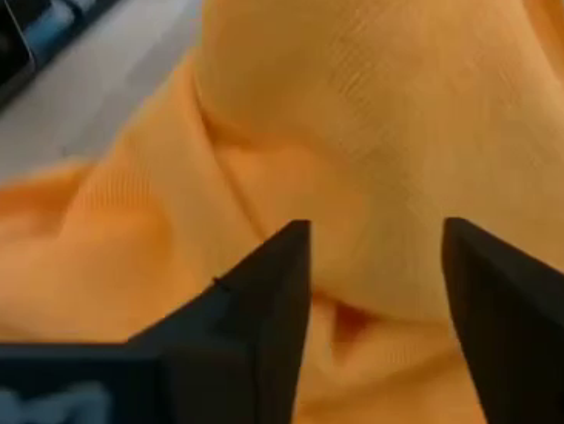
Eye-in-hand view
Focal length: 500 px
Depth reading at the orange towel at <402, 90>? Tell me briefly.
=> Close to 13.5cm.
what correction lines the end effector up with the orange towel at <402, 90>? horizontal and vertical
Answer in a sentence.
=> Correction is 1.0cm right and 2.4cm up.
